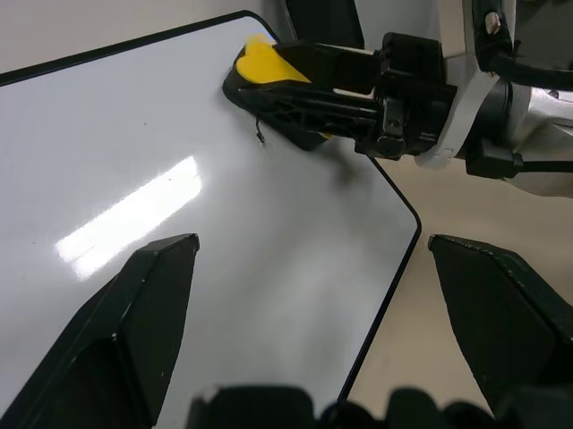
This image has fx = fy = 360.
Which one's further back, the surface at x=348, y=63 or the surface at x=438, y=263?
A) the surface at x=348, y=63 B) the surface at x=438, y=263
-> A)
Which one's further back, the surface at x=422, y=60 or the surface at x=242, y=130?
A) the surface at x=242, y=130 B) the surface at x=422, y=60
-> A)
Which one's further back, the surface at x=160, y=259 or the surface at x=369, y=108?
A) the surface at x=160, y=259 B) the surface at x=369, y=108
-> B)
Measure the surface at x=369, y=108 to the surface at x=242, y=130, straight line.
A) 15.2 cm B) 8.2 cm
-> B)
